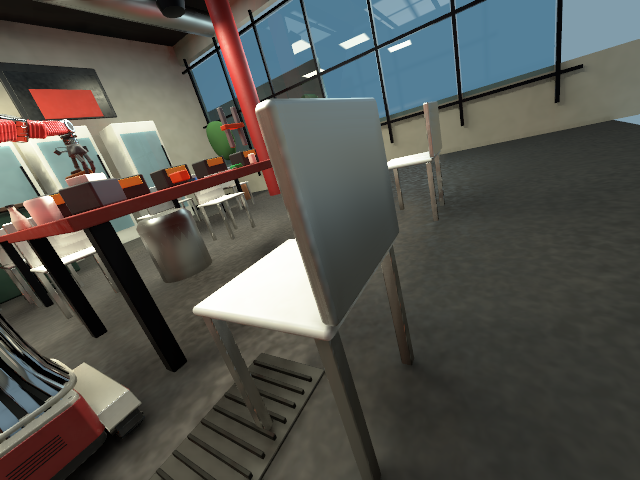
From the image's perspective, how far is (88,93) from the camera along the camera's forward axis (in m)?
4.779

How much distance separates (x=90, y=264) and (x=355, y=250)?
16.368 ft

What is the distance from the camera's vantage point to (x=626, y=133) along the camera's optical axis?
2.819m

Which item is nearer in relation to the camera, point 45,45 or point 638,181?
point 638,181

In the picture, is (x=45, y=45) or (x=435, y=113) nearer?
(x=435, y=113)

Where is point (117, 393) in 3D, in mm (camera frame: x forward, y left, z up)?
(936, 713, -541)

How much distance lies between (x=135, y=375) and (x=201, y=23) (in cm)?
672.0

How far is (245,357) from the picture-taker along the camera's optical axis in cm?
113.2

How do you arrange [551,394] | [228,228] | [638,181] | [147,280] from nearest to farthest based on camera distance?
[551,394]
[638,181]
[147,280]
[228,228]

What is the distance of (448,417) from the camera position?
700mm

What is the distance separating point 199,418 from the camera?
0.906m

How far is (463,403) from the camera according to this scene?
723mm

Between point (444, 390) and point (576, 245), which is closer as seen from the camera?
point (444, 390)

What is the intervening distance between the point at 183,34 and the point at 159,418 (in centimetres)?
848.8

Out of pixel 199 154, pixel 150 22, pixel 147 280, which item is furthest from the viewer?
pixel 199 154

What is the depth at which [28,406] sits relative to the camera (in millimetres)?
770

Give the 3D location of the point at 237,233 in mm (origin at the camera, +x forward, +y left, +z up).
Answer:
(3321, 1031, 81)

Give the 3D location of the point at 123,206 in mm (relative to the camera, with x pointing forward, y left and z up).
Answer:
(975, 721, 123)

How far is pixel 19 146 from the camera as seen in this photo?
431.8 cm

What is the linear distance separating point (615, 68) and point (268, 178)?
5.471 metres

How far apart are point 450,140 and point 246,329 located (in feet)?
15.837

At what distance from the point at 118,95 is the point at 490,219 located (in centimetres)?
744.1

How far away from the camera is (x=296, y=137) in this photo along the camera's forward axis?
358 millimetres
